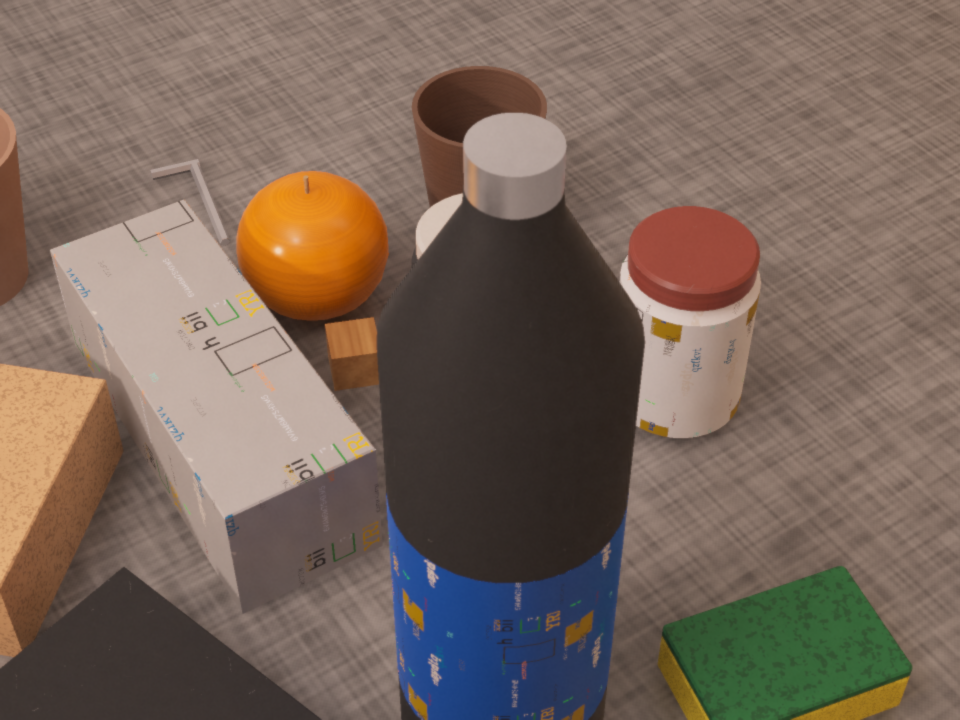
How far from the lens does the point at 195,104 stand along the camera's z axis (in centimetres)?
97.9

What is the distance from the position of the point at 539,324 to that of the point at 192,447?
0.27 meters

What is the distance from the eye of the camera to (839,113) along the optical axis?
0.97 meters

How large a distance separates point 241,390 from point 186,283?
0.259 feet

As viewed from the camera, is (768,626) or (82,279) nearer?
(768,626)

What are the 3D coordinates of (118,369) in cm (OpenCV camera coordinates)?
(-17.2, 0.5, 74.3)

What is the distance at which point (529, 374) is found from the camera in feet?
1.56

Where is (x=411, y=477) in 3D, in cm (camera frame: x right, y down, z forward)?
(-2.3, 3.9, 51.8)

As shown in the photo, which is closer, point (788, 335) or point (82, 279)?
point (82, 279)

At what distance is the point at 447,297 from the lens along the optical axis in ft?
1.56

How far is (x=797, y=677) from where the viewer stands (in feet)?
2.15

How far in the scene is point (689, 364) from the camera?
74.1 cm

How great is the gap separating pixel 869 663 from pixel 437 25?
1.811 feet

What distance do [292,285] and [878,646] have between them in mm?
338

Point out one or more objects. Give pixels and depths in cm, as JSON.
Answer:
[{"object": "bottle", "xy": [508, 444], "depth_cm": 48.3}, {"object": "sponge", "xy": [786, 655], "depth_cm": 66.3}]

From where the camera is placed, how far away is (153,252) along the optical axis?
77.7 centimetres

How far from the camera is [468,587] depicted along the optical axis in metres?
0.54

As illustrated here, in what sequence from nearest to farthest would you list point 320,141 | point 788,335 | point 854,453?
point 854,453 → point 788,335 → point 320,141
